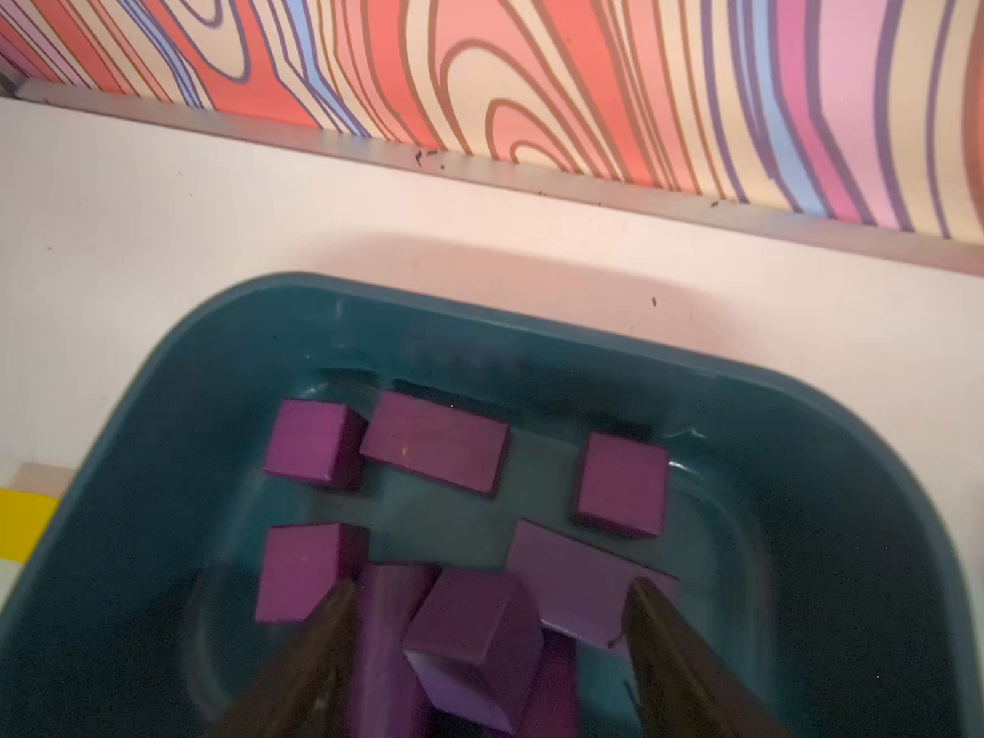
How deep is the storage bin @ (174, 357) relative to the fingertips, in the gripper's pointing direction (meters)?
0.077 m from the fingertips.

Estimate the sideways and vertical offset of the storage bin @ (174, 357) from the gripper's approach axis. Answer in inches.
Move the gripper 4.7 in left and 0.9 in up.

